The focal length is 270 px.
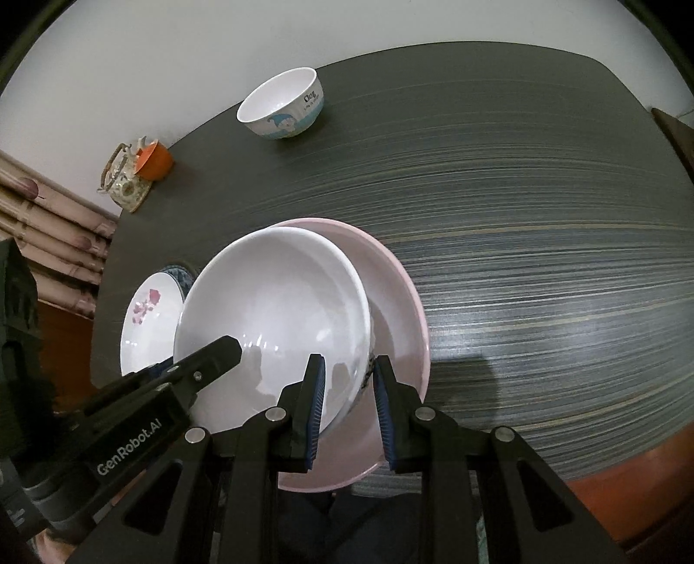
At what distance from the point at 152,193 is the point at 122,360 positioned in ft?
1.191

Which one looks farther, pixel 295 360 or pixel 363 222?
pixel 363 222

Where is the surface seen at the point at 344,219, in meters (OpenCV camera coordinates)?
(-0.002, -0.065, 0.229)

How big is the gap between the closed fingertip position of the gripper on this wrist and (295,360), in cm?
4.6

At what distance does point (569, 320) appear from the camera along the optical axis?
0.142 metres

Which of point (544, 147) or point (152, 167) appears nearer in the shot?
point (544, 147)

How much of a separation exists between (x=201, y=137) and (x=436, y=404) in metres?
0.581

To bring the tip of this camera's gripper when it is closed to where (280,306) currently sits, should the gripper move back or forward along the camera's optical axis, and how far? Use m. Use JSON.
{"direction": "forward", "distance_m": 0.032}

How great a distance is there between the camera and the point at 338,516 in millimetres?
188

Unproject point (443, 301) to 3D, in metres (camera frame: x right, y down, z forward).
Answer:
(0.068, 0.006, 0.181)

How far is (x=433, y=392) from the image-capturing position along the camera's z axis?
0.167 meters

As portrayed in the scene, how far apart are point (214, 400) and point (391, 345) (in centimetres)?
10.5

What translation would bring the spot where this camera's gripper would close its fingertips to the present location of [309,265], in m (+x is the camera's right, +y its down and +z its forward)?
(-0.021, -0.051, 0.009)

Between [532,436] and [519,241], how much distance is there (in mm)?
143

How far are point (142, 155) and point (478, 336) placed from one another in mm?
619

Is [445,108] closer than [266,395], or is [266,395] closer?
[266,395]

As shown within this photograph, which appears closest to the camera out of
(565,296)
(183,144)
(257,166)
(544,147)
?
(565,296)

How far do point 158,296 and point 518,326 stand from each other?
37.1 centimetres

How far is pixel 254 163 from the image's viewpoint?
303 millimetres

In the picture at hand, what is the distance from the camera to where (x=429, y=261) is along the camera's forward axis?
0.632ft

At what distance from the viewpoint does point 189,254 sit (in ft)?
0.990

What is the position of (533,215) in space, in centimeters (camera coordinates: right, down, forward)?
(14.9, -6.2, 17.0)

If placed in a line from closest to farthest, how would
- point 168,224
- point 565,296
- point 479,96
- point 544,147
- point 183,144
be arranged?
point 565,296 → point 544,147 → point 479,96 → point 168,224 → point 183,144

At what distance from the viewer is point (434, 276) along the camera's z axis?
18.8 centimetres

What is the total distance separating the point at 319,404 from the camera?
0.093 meters

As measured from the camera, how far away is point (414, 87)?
24.9 centimetres

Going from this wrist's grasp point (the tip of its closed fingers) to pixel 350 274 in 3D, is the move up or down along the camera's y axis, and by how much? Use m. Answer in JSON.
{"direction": "up", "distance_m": 0.044}
